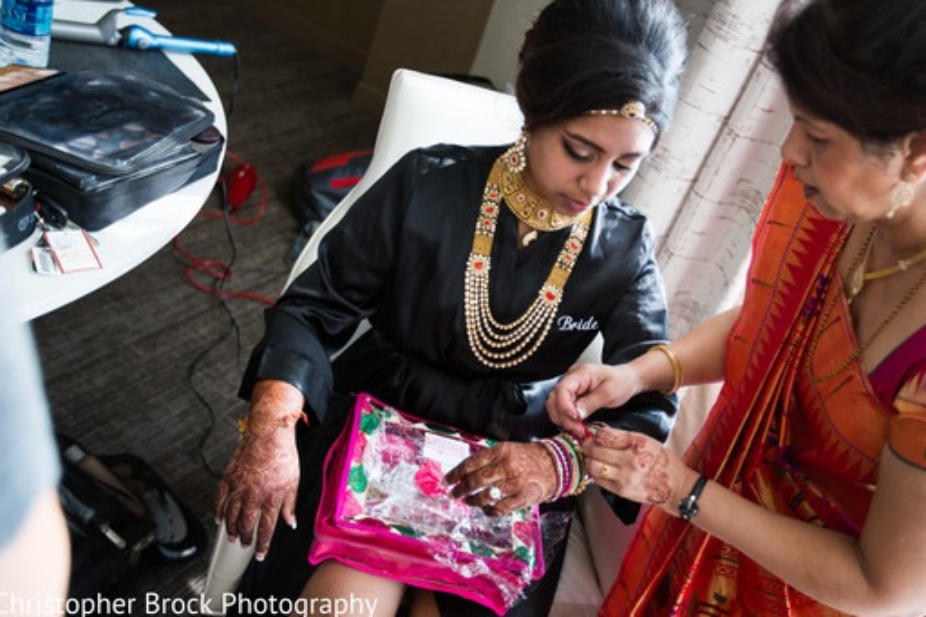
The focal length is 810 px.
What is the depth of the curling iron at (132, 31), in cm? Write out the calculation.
Opposite edges: (52, 22), (235, 46)
Real span across the line of sight: about 38.8 cm
Apparent span = sqrt((235 - 52)^2 + (46 - 22)^2) = 185 px
Depth = focal length * real span / apparent span = 810 * 38.8 / 185 = 169.9 cm
